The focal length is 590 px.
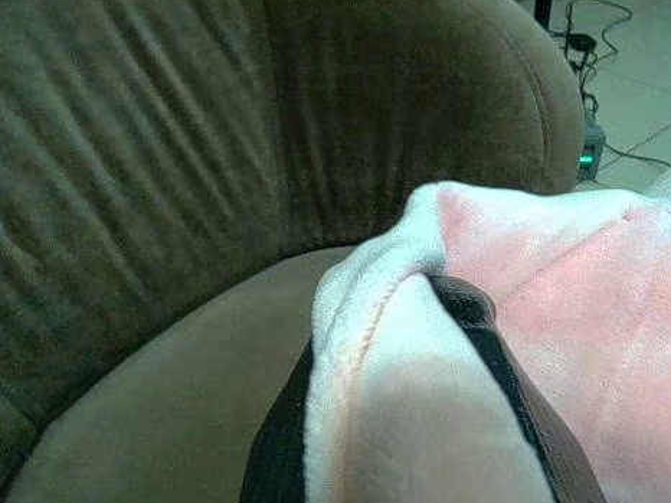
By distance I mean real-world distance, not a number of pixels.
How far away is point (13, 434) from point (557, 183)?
571mm

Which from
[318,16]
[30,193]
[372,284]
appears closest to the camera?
[372,284]

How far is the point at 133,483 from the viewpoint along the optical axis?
1.563ft

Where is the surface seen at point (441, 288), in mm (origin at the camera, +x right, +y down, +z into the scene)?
(13, 5, 70)

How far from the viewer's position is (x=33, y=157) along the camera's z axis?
49.3cm

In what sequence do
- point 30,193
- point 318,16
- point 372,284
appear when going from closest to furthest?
point 372,284 → point 30,193 → point 318,16

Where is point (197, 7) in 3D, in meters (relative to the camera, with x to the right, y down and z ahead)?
(-0.132, -0.233, 0.565)

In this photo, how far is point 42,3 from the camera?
502mm

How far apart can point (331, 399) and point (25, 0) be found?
55.2 cm

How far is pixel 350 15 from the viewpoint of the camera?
577mm

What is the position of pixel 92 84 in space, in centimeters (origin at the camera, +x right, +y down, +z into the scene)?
(-21.4, -14.7, 52.2)

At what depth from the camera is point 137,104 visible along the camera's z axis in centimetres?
54.4

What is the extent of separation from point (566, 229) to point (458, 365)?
0.185ft

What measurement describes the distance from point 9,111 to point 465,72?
0.405 meters

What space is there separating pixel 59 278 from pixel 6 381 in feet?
0.304

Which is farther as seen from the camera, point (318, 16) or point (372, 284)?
point (318, 16)

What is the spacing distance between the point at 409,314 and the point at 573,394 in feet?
0.153

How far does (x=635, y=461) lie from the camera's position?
0.282 ft

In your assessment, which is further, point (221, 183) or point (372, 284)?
point (221, 183)

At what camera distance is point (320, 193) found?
659 millimetres

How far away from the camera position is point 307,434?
61mm

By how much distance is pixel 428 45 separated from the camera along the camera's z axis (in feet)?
1.866

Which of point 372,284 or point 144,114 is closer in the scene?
point 372,284
